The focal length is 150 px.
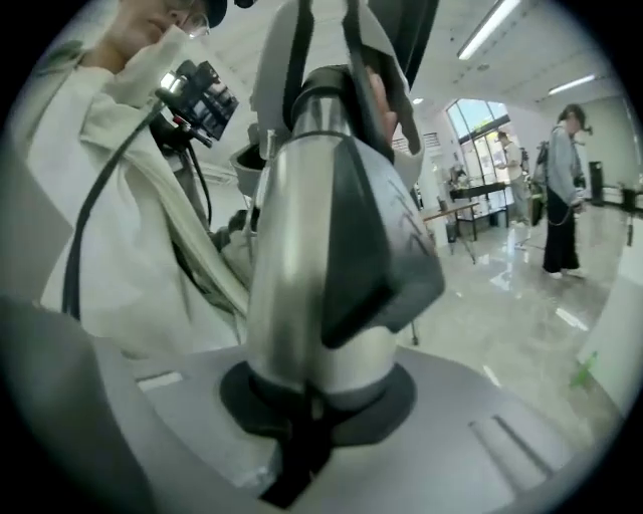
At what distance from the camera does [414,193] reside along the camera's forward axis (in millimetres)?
2502

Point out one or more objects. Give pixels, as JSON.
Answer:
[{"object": "person", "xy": [560, 192]}, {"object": "dark grey collar", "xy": [378, 410]}]
